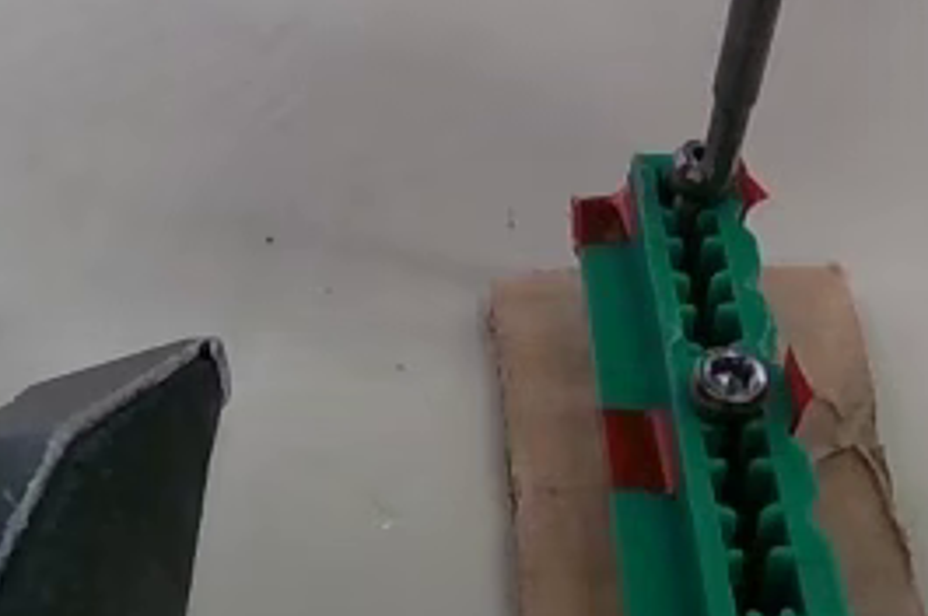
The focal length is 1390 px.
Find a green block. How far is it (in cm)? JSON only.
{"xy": [733, 593], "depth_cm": 8.6}
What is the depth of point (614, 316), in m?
0.105
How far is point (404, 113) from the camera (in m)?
0.138
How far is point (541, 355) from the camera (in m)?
0.113
